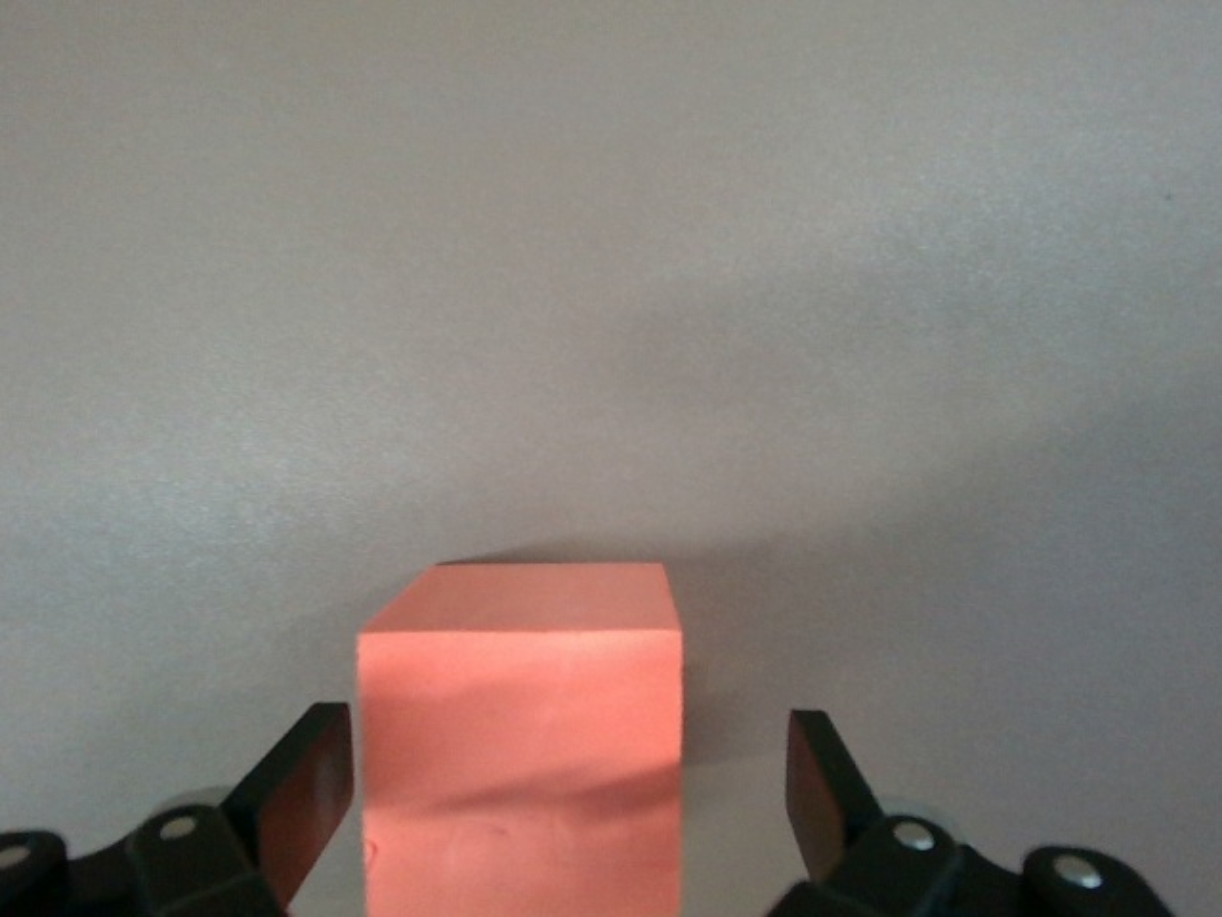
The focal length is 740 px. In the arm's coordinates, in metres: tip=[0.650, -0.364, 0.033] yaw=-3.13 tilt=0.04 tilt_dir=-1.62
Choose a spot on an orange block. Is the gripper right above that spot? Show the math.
Orange block: at (522, 709)
Going straight down, the gripper lands at: (570, 746)
Offset right in the image ≈ -0.008 m
Offset up in the image ≈ 0.017 m
Image right, in the arm's axes = (cos(yaw), sin(yaw)) = (cos(-3.13), sin(-3.13)) = (-1.000, -0.012)
Image up, in the arm's axes = (-sin(yaw), cos(yaw)) = (0.012, -1.000)
Move = offset right × image right + offset up × image up = -0.008 × (-1.000, -0.012) + 0.017 × (0.012, -1.000) = (0.008, -0.017) m
Goal = tip + move = (0.650, -0.364) + (0.008, -0.017) = (0.658, -0.381) m
Distance to move = √(0.008² + (-0.017)²) = 0.019 m
Lined up (within 0.02 m)? 0.019 < 0.02, so yes
